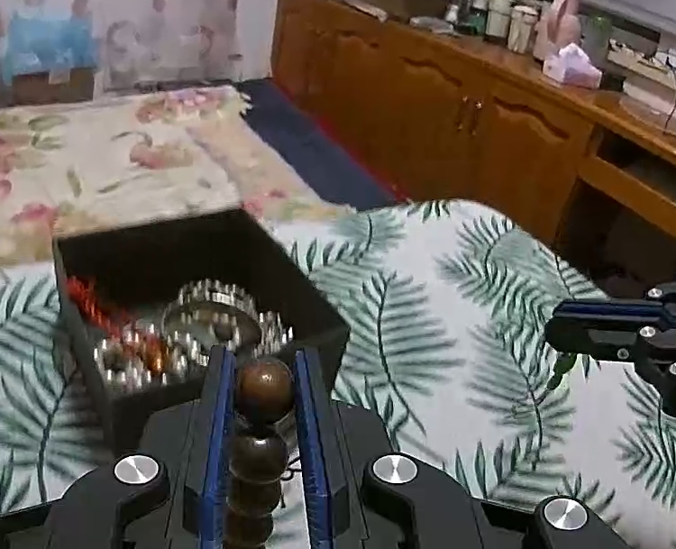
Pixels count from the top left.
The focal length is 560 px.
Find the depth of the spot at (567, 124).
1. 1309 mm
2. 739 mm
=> 1
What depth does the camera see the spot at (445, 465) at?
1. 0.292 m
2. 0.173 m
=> 1
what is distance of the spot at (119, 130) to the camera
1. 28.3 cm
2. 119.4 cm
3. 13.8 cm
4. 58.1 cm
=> 2
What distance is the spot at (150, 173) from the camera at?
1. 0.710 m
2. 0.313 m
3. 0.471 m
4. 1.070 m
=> 4
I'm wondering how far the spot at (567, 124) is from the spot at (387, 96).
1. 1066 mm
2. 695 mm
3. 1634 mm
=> 2
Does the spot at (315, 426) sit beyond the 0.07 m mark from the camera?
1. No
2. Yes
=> 2
